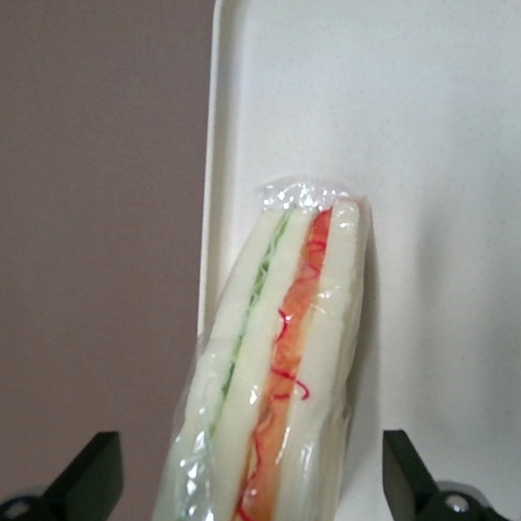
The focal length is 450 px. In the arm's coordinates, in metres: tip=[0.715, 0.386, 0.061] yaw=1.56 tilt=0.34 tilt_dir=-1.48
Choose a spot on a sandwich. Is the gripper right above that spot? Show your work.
Sandwich: pixel (279, 387)
Going straight down, the gripper lands at: (256, 435)
Error right in the picture ≈ 0.009 m
Error up in the picture ≈ 0.018 m
Picture right, in the arm's axes = (cos(yaw), sin(yaw)) = (cos(1.56), sin(1.56)) = (0.011, 1.000)
Picture up, in the arm's axes = (-sin(yaw), cos(yaw)) = (-1.000, 0.011)
Move = error right × picture right + error up × picture up = 0.009 × (0.011, 1.000) + 0.018 × (-1.000, 0.011) = (-0.018, 0.009) m
Goal = tip + move = (0.715, 0.386) + (-0.018, 0.009) = (0.697, 0.395) m
Distance to move = √((-0.018)² + 0.009²) = 0.02012 m
Lined up (within 0.02 m)? 0.02012 ≥ 0.02, so no
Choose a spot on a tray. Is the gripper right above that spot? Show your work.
Tray: pixel (490, 175)
Going straight down, the gripper lands at: (256, 435)
Error right in the picture ≈ 0.075 m
Error up in the picture ≈ 0.088 m
Picture right, in the arm's axes = (cos(yaw), sin(yaw)) = (cos(1.56), sin(1.56)) = (0.011, 1.000)
Picture up, in the arm's axes = (-sin(yaw), cos(yaw)) = (-1.000, 0.011)
Move = error right × picture right + error up × picture up = 0.075 × (0.011, 1.000) + 0.088 × (-1.000, 0.011) = (-0.087, 0.076) m
Goal = tip + move = (0.715, 0.386) + (-0.087, 0.076) = (0.628, 0.462) m
Distance to move = √((-0.087)² + 0.076²) = 0.116 m
Lined up (within 0.02 m)? 0.116 ≥ 0.02, so no
